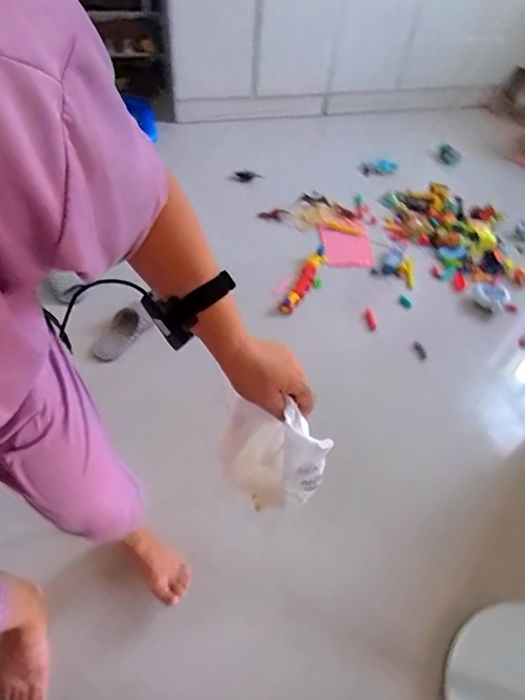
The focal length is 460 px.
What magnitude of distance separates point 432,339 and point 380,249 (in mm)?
413

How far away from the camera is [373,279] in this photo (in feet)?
5.213

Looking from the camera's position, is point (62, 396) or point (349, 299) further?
point (349, 299)

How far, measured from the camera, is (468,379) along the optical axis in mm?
1410

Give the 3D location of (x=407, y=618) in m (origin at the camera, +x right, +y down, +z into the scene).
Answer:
(0.347, 0.642, 1.120)

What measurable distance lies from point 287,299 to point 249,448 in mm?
949

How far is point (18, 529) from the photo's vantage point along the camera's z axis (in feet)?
3.256

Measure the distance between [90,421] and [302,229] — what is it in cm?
132.6

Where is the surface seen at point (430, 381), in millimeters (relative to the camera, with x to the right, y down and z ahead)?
(510, 95, 1407)

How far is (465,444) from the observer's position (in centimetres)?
134.2

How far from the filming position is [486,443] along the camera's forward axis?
4.376 ft

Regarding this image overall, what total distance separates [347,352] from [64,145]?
4.298 feet

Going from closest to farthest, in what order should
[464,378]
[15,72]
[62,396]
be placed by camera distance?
1. [15,72]
2. [62,396]
3. [464,378]

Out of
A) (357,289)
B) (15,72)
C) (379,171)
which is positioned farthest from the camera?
(379,171)

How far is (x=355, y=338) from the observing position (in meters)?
1.497

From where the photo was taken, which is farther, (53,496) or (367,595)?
(367,595)

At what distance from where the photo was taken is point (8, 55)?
0.193m

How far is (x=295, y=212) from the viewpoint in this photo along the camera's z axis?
1860 millimetres

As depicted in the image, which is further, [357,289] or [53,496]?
[357,289]

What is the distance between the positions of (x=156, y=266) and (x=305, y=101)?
220.0 centimetres

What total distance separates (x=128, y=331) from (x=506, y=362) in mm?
1172

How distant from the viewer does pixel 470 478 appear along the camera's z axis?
4.277 feet

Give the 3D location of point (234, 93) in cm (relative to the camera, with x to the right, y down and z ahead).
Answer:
(-12.8, -119.9, 215.5)
